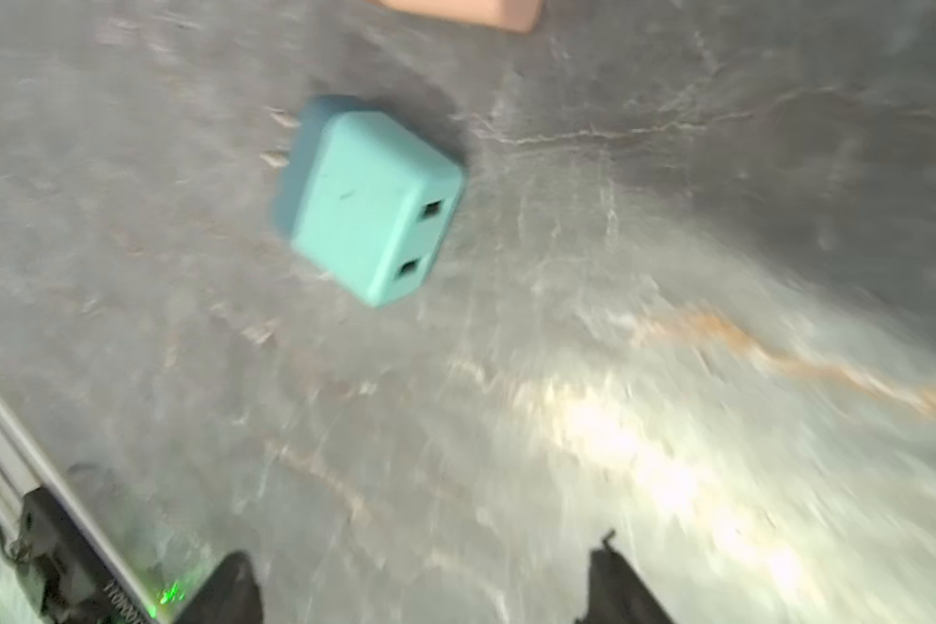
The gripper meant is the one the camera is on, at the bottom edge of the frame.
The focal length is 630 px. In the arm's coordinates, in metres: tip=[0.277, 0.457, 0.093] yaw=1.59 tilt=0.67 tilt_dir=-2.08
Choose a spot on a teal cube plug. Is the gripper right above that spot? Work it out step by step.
Teal cube plug: pixel (369, 188)
Going straight down, the gripper lands at: (600, 408)
Offset right in the picture ~ -0.055 m
Offset up in the picture ~ 0.052 m
Picture right, in the arm's axes = (cos(yaw), sin(yaw)) = (cos(1.59), sin(1.59)) = (-0.019, 1.000)
Picture up, in the arm's axes = (-sin(yaw), cos(yaw)) = (-1.000, -0.019)
Move = offset right * picture right + offset up * picture up = -0.055 * (-0.019, 1.000) + 0.052 * (-1.000, -0.019) = (-0.051, -0.056) m
Target = tip + move = (0.277, 0.457) + (-0.051, -0.056) = (0.226, 0.401) m
Distance to move = sqrt((-0.051)**2 + (-0.056)**2) = 0.076 m
Lined up (within 0.02 m)? 0.076 >= 0.02, so no
